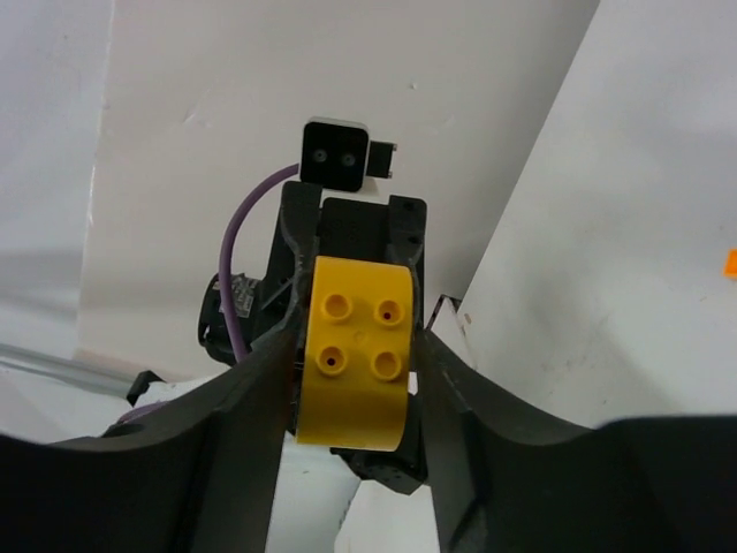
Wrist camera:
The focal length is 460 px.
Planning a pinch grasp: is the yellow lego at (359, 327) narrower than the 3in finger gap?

yes

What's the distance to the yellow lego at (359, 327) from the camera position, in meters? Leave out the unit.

0.145

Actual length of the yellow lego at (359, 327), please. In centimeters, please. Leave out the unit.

5.9

